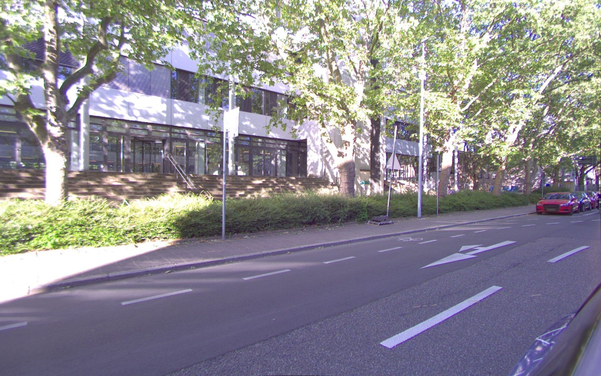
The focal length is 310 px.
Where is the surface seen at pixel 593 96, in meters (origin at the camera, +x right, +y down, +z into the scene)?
(31.23, -8.89, 32.70)

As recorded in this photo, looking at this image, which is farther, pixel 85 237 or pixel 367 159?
pixel 367 159

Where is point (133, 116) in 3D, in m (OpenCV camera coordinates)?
(-10.03, -4.03, 19.10)

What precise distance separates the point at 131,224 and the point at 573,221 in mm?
18375

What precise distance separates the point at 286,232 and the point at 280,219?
487 mm

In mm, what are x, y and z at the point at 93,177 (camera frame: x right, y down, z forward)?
(-9055, -294, 13868)

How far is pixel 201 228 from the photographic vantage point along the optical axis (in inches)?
340

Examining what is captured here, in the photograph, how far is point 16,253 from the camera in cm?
614

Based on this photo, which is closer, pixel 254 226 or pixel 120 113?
pixel 254 226

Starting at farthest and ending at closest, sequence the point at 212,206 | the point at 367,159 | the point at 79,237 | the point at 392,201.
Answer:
the point at 367,159 → the point at 392,201 → the point at 212,206 → the point at 79,237

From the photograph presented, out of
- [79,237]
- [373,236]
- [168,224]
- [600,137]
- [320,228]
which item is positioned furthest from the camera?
[600,137]

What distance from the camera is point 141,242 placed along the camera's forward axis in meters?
7.67

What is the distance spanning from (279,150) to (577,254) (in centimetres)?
2244

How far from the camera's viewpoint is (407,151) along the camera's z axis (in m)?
38.0

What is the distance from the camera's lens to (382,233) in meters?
10.5

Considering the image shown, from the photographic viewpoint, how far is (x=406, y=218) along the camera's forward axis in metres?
14.6

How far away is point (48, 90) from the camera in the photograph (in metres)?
6.78

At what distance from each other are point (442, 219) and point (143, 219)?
1276 cm

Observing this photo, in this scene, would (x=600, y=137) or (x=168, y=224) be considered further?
(x=600, y=137)

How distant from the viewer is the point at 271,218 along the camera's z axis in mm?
10246

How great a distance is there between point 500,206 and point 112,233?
80.0 feet

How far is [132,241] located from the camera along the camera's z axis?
7504 millimetres

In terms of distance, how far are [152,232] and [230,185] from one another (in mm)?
9548
